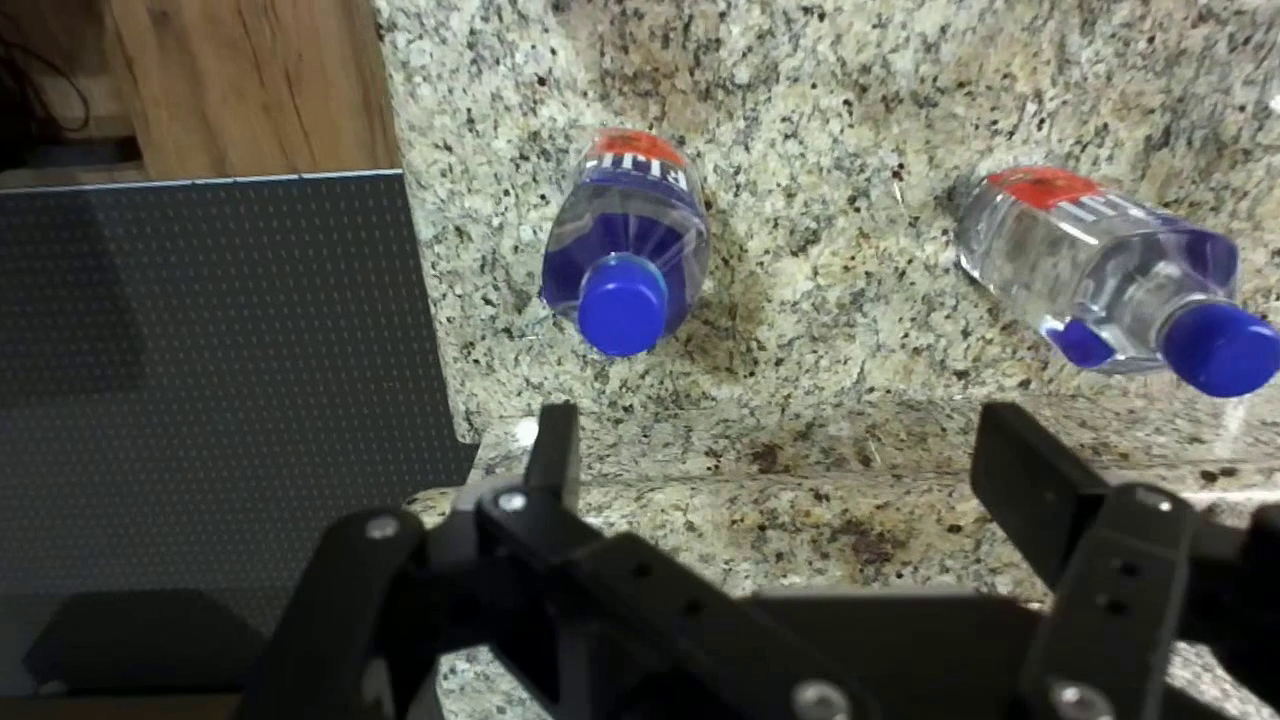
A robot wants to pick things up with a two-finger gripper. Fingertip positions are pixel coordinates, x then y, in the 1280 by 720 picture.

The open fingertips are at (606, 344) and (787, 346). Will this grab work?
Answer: No

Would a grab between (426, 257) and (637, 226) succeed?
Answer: No

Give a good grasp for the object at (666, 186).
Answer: [[522, 271], [726, 279]]

